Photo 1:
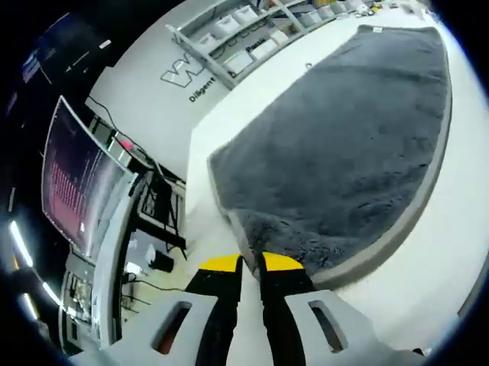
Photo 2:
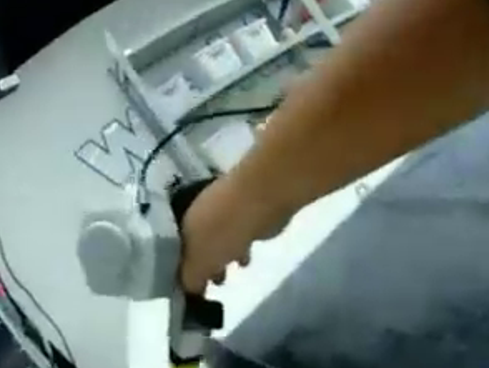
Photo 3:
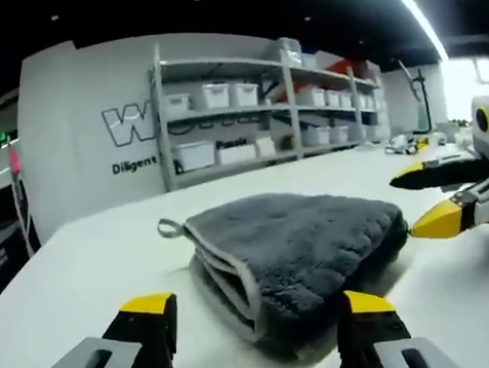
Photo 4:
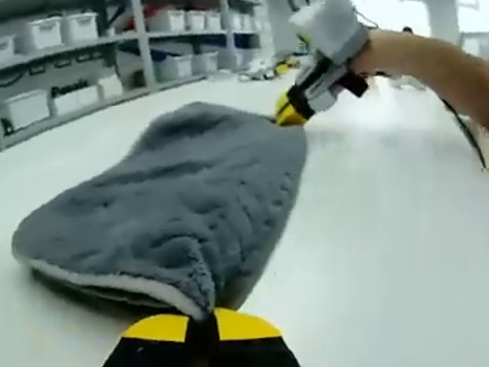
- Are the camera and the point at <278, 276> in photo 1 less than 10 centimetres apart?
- Yep
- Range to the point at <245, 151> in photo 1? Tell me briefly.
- 27.4 centimetres.
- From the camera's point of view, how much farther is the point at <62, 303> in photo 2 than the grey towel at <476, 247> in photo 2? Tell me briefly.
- About 209.9 centimetres further away.
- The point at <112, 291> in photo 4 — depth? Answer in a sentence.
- It's roughly 12.5 centimetres from the lens.
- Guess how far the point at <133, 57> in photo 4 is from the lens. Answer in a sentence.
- Its depth is about 283.5 centimetres.
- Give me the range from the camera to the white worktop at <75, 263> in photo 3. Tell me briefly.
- About 30.0 centimetres.
